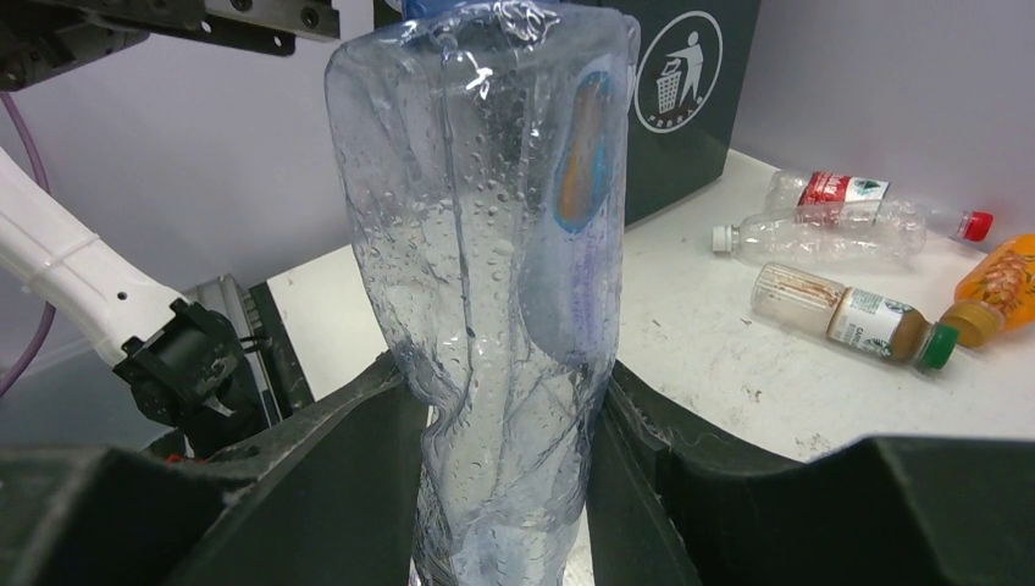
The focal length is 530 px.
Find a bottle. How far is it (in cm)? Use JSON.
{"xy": [864, 320], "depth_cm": 47.9}
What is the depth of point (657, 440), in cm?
8.1
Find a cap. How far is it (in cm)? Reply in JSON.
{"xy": [942, 336], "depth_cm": 45.3}
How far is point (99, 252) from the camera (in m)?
0.409
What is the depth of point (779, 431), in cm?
45.5
